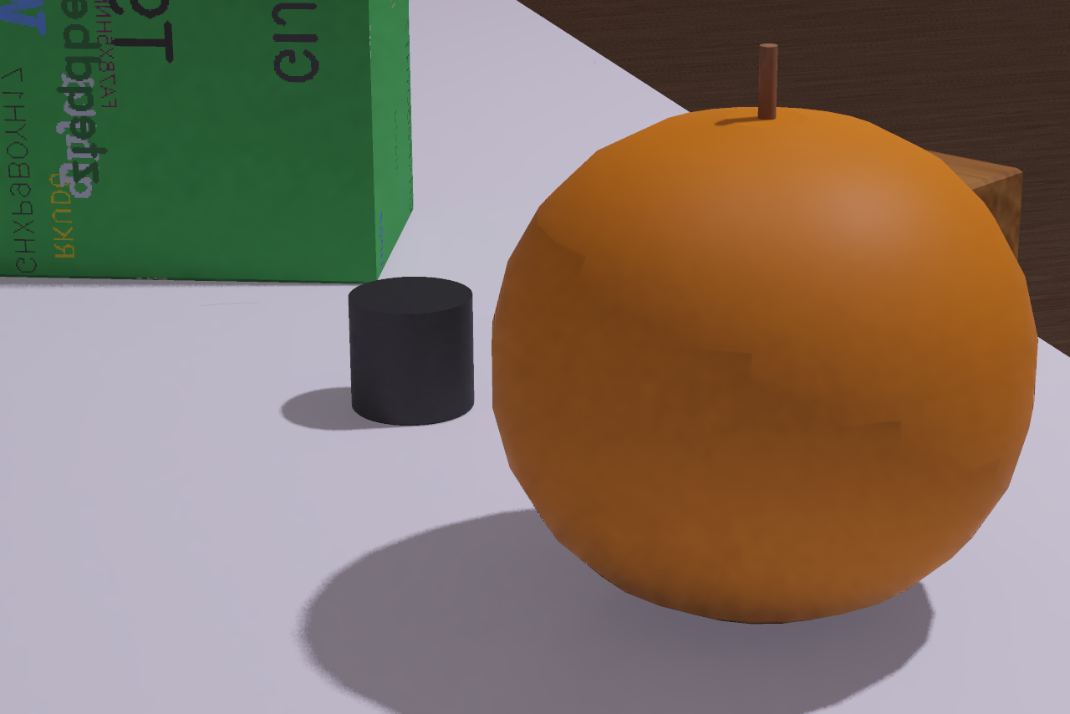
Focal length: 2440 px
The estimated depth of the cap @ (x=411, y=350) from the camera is 422 millimetres.
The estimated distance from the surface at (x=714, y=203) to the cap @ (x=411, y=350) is 114 millimetres.
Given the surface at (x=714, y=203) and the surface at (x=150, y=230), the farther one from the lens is the surface at (x=150, y=230).
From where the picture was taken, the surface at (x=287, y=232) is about 503 millimetres away.
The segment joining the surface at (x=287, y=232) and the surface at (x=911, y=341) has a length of 215 millimetres.
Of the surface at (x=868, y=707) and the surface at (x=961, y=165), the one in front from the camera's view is the surface at (x=868, y=707).
